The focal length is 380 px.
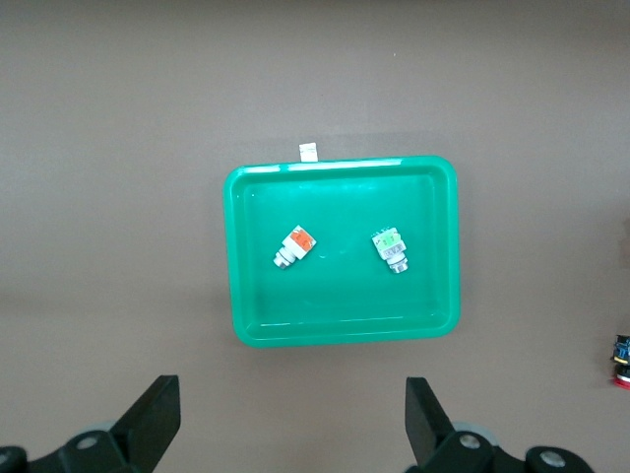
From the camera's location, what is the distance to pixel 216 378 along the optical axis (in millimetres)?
590

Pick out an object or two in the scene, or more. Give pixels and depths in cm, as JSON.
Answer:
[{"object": "small white tag", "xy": [307, 150], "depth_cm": 56.4}, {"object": "green tray", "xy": [242, 296], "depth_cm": 55.6}]

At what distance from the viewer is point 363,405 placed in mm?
597

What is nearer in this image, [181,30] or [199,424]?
[181,30]

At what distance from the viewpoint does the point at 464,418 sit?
60.1 cm

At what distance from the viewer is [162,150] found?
0.56 meters

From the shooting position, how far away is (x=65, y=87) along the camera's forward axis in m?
0.55

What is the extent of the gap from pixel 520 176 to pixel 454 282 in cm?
19.0

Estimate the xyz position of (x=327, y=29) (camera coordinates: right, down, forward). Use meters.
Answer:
(0.013, -0.307, 0.550)

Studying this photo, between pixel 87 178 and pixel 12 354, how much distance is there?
0.971 ft

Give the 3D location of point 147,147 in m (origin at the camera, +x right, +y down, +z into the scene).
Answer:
(-0.252, -0.138, 0.560)

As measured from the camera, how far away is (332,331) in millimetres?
565

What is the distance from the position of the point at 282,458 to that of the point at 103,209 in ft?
1.56

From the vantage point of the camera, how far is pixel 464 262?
1.905 ft

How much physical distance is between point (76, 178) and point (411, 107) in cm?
50.9

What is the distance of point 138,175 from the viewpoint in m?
0.56
